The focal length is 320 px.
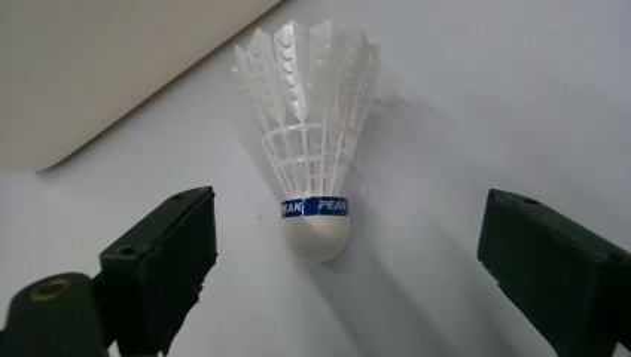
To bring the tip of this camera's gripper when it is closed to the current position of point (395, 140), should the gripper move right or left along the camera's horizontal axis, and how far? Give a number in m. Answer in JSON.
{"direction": "right", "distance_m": 0.027}

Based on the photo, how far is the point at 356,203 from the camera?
13.7 cm

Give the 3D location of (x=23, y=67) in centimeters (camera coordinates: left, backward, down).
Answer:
(13.6, -15.0, -5.2)

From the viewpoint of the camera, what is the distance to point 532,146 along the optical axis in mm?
125

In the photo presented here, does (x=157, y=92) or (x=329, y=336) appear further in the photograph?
(x=157, y=92)

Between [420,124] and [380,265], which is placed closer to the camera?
[380,265]

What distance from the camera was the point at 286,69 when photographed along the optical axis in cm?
11.2

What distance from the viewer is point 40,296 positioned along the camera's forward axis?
0.055 metres

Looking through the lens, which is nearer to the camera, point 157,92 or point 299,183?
point 299,183

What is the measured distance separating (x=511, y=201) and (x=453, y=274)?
4.5cm

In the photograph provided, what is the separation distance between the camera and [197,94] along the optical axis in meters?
0.197

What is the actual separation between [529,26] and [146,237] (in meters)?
0.178

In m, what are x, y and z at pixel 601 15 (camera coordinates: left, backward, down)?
(-0.125, -0.140, -0.071)

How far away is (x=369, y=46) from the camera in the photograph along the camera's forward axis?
0.119m

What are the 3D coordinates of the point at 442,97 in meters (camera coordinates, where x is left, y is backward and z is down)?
(-0.058, -0.146, -0.037)

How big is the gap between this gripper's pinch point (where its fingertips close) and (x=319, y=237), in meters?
0.018

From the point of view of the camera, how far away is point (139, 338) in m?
0.060

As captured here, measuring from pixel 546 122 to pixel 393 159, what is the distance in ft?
0.200

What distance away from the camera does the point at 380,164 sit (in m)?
0.141

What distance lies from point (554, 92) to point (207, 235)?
14.4cm

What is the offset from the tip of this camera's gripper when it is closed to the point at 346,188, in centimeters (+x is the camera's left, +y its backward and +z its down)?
(-0.5, -2.9, -0.2)

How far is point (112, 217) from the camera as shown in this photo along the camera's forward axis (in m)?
0.174

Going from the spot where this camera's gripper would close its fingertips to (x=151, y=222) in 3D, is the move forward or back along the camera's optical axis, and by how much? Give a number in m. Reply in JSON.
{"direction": "back", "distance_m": 0.041}

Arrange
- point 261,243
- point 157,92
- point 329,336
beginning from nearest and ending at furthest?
point 329,336
point 261,243
point 157,92

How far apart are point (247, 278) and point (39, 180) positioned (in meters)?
0.170

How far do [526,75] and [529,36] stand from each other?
0.023 m

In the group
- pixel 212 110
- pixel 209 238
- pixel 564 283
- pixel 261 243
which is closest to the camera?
pixel 564 283
